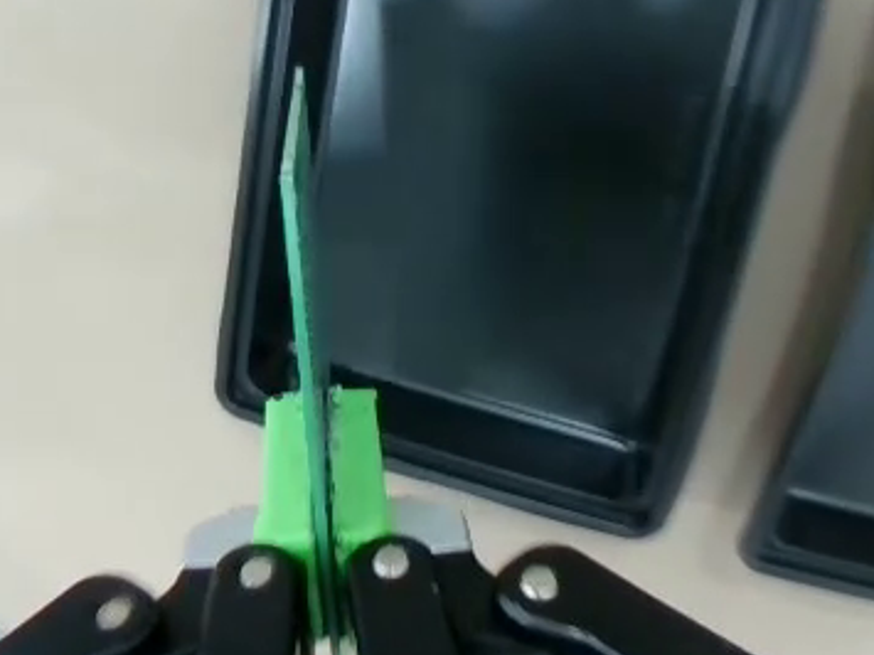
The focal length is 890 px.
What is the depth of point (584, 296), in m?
0.25
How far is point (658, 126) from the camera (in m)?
0.23
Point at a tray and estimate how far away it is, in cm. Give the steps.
Position in the image: (545, 6)
Edges: (253, 98), (757, 199)
Span in the image = √((757 − 253)² + (199 − 98)²) = 514 px
True span ≈ 13.2 cm
Distance from the camera = focal length × true span / span in the image = 890 × 13.2 / 514 = 22.9 cm
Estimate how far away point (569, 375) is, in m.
0.26
